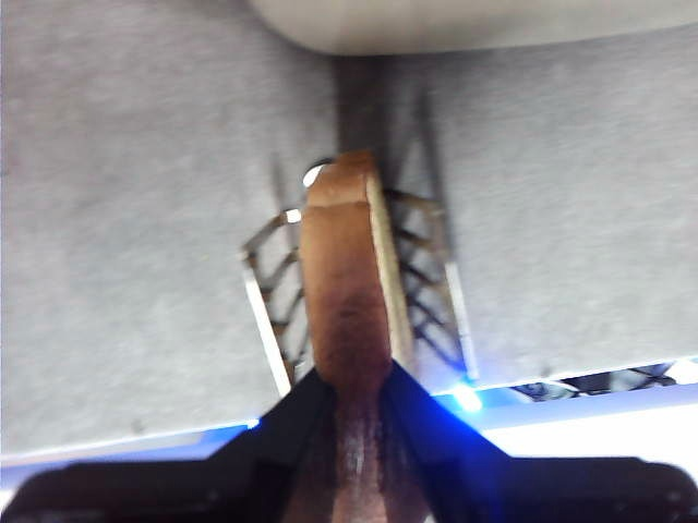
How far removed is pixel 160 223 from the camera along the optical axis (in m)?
0.233

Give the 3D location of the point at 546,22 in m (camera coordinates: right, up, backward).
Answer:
(0.077, 0.098, -0.202)

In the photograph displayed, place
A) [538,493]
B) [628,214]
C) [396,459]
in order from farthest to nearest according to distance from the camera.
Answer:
[628,214] > [396,459] > [538,493]

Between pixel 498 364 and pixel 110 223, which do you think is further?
pixel 498 364

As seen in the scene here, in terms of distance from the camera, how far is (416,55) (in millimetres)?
225

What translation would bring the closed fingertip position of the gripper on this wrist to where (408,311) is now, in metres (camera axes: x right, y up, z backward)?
(0.026, 0.004, -0.133)

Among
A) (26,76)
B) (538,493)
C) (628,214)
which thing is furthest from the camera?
(628,214)

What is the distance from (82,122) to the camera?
0.219 m

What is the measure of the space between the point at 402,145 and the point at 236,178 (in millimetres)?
80

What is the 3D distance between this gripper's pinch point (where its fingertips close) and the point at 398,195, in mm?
134

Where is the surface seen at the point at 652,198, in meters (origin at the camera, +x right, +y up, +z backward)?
(0.151, 0.033, -0.255)

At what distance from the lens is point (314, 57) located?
221 mm

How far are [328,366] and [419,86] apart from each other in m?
0.166

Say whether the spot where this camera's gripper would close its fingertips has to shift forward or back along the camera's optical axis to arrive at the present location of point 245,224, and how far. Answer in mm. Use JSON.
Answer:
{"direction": "forward", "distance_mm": 114}

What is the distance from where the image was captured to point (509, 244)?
0.254 m

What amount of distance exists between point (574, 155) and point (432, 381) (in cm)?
13.8

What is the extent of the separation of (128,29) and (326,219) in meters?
0.168

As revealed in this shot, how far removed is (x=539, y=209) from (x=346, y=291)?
18.0cm

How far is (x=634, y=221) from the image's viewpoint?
0.845 feet

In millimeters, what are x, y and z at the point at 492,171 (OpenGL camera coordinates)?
(66, 45, -243)

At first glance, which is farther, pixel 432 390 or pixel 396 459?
pixel 432 390

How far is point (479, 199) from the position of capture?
24.6 centimetres

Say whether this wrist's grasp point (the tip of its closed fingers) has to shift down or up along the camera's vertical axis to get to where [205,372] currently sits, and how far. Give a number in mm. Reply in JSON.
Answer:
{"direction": "down", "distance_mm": 27}

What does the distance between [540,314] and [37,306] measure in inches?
9.91

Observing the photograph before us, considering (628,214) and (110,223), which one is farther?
(628,214)

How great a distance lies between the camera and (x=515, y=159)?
243 millimetres

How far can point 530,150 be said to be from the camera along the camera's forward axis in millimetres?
243
